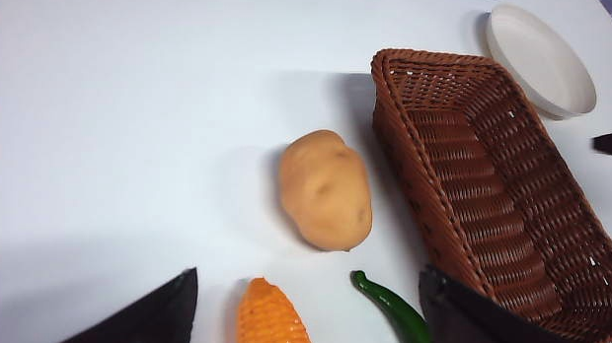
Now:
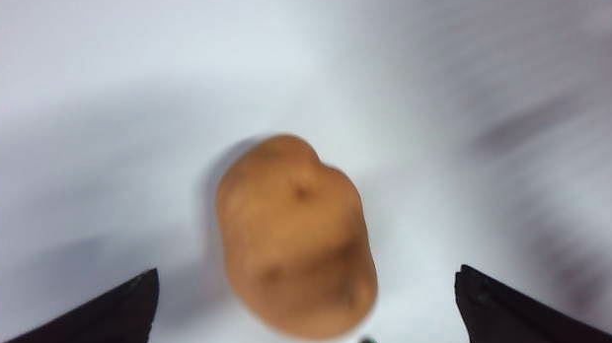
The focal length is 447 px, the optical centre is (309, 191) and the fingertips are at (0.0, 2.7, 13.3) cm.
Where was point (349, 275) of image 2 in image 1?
[362, 203]
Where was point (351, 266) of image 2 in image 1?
[363, 198]
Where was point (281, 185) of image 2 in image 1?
[328, 147]
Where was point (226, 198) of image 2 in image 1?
[293, 153]
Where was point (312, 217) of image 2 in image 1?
[345, 165]
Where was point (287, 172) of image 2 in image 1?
[331, 143]
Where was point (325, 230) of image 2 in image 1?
[352, 173]
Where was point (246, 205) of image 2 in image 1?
[308, 153]
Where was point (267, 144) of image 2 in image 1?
[319, 131]
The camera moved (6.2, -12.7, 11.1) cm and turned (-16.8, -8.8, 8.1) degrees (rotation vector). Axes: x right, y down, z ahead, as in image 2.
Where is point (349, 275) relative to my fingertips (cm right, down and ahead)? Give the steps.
In image 1: (362, 203)
Lens distortion: small
With the camera's turn undone = (362, 203) rotated by (16.8, 8.8, -8.1) degrees = (429, 54)
Shift in y = 54 − 275 = -221 px
Pixels from centre = 54 − 191 = -137 px
Depth = (focal length × move down − pixels from centre × move ahead) / shift = (447 × (-12.7) − (-137) × 11.1) / (-221) = (-5676.9 − (-1520.7)) / (-221) = -4156.2 / (-221) = 18.8 cm
Right of the camera = (x − centre x) × depth / focal length = (349 − 309) × 18.8 / 447 = 1.7 cm
Down from the camera = (y − centre y) × depth / focal length = (275 − 191) × 18.8 / 447 = 3.5 cm
Offset = (right, down, depth) − fingertips = (1.7, 3.5, 18.8) − (0.0, 2.7, 13.3) = (1.7, 0.8, 5.5) cm
Between the fingers? no
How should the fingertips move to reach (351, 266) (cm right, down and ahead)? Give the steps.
In image 1: (363, 198)
Lens distortion: small
With the camera's turn undone = (363, 198) rotated by (16.8, 8.8, -8.1) degrees = (429, 48)
Shift in y = 48 − 266 = -218 px
Pixels from centre = 48 − 191 = -143 px
Depth = (focal length × move down − pixels from centre × move ahead) / shift = (447 × (-12.7) − (-143) × 11.1) / (-218) = (-5676.9 − (-1587.3)) / (-218) = -4089.6 / (-218) = 18.8 cm
Right of the camera = (x − centre x) × depth / focal length = (351 − 309) × 18.8 / 447 = 1.8 cm
Down from the camera = (y − centre y) × depth / focal length = (266 − 191) × 18.8 / 447 = 3.2 cm
Offset = (right, down, depth) − fingertips = (1.8, 3.2, 18.8) − (0.0, 2.7, 13.3) = (1.8, 0.5, 5.5) cm
Between the fingers? no
